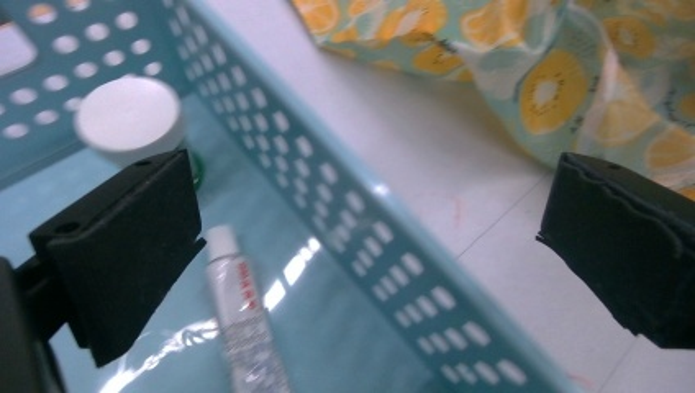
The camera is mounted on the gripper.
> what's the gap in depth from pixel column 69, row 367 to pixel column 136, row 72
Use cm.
4.3
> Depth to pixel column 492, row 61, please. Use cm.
17.7
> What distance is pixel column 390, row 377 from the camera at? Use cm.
16.7
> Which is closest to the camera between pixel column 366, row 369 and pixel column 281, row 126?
pixel column 281, row 126
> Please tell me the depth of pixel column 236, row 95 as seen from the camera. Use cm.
16.6
